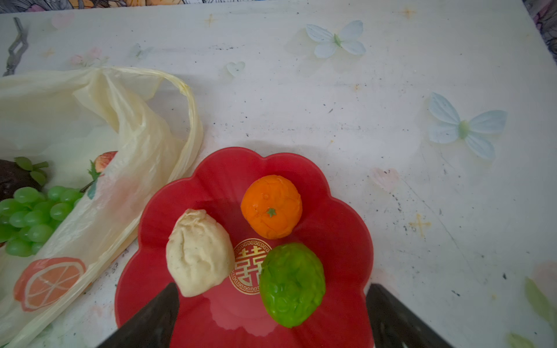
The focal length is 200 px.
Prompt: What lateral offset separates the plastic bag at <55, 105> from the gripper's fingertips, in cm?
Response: 25.3 centimetres left, roughly.

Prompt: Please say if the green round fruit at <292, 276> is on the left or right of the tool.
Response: That's right.

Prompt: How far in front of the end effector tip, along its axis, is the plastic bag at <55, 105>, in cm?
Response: Estimated 18.6 centimetres.

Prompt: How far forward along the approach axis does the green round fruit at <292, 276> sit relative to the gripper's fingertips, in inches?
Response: Around 2.3 inches to go.

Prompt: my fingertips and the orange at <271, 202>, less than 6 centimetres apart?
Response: no

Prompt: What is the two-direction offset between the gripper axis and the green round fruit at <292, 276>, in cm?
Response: It's 1.9 centimetres right and 5.7 centimetres down.

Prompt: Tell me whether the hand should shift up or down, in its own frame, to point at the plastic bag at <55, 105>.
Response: You'd move up.

